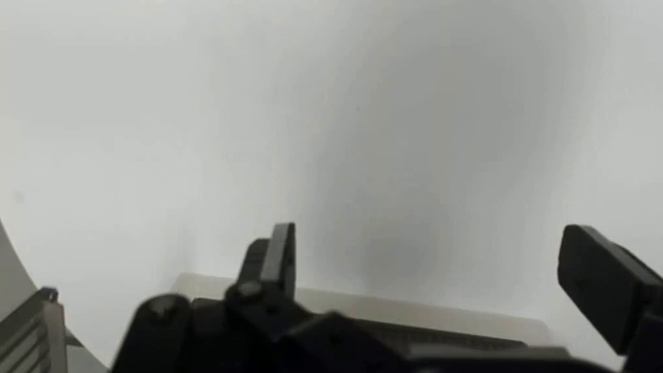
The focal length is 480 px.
From where the picture was taken, pixel (141, 245) is about 63 cm away.
The distance from pixel (114, 179) to pixel (597, 147) is 57 cm.
Of pixel (70, 50) and pixel (650, 297), the more remote from the camera is pixel (70, 50).
